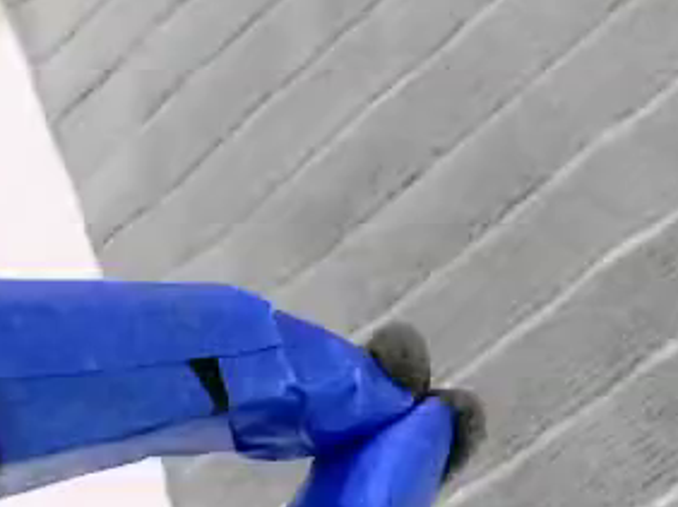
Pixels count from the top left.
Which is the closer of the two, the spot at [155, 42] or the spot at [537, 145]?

The spot at [537, 145].

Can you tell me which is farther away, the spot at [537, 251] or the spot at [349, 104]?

The spot at [349, 104].

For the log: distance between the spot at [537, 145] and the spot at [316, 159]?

Approximately 2.3 inches.

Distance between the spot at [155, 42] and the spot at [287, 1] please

Approximately 1.8 inches.

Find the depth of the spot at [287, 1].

Approximately 10.9 inches.

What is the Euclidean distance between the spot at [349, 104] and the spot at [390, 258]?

Approximately 1.6 inches.

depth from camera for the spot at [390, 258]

Approximately 9.6 inches.

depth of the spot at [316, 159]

Approximately 10.4 inches.

